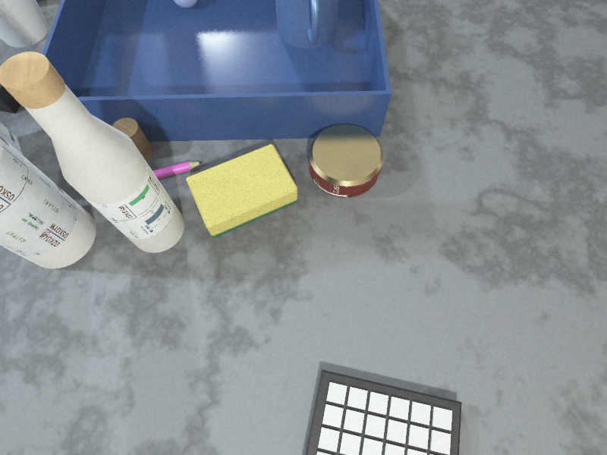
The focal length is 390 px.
Judge whether the sponge near (243, 190) lies more than 100 centimetres away from the camera. nope
How far does the bottle near (95, 155) lie from the point of view of this shot? Spell it out. twenty-nine centimetres
Which has more distance from the camera: the spot at (109, 117) or the spot at (116, 33)? the spot at (116, 33)
The spot at (154, 74) is how far from the camera? Spell it out. fifty-four centimetres
What's the camera depth reading for the spot at (250, 51)? Spell it out. fifty-five centimetres
Q: distance between the sponge near (243, 190) and the bottle near (95, 155)? Spell it out. sixteen centimetres
Can you tell how far the spot at (29, 42) is from the camera? Spell it out. fifty-six centimetres
